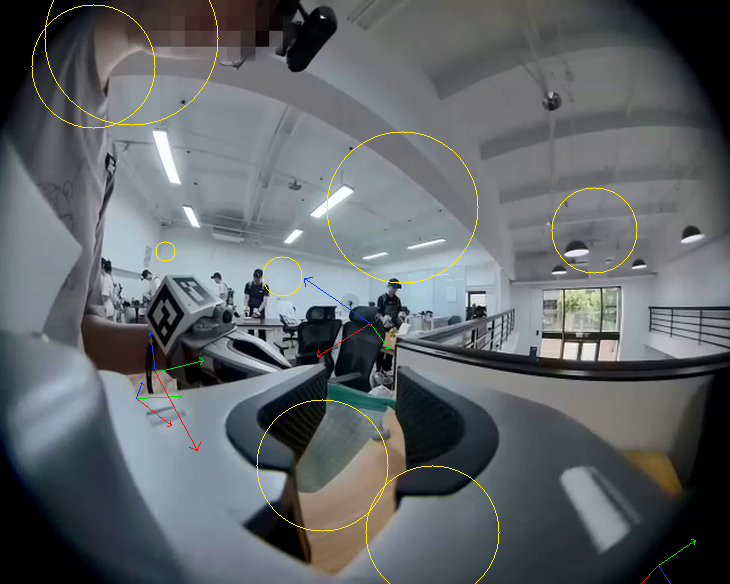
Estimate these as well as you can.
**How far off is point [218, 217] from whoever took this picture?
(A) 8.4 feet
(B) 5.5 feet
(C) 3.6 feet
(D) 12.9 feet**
D

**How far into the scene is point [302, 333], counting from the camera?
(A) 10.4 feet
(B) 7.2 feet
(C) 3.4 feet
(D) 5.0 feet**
D

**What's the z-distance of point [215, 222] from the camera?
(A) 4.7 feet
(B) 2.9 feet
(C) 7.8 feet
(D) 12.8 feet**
D

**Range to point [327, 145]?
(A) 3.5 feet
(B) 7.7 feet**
B

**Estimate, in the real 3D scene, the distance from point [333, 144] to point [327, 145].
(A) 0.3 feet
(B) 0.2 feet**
A

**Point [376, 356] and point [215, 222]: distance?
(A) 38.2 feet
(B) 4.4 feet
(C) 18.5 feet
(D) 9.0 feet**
C

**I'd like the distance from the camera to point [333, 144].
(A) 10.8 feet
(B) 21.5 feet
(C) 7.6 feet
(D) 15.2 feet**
C

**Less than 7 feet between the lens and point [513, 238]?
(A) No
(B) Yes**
A

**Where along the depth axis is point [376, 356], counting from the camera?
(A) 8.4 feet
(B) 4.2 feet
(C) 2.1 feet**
B

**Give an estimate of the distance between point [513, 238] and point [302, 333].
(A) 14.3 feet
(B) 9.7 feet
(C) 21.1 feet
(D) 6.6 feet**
C

